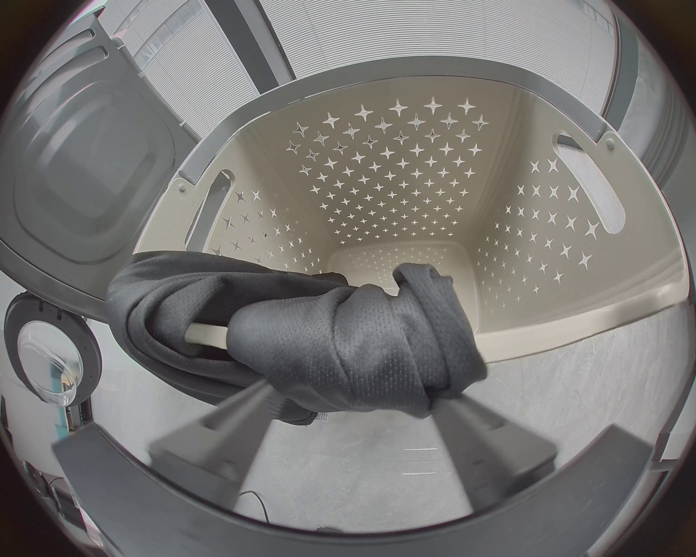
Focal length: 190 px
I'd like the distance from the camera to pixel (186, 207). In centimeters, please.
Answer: about 13.7 cm
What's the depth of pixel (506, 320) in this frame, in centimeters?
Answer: about 23.4 cm
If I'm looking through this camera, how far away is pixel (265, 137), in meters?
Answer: about 0.190 m
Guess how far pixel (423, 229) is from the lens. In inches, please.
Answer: about 14.3 in
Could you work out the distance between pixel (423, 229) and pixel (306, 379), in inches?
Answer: about 14.7 in
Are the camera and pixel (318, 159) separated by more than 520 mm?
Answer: no
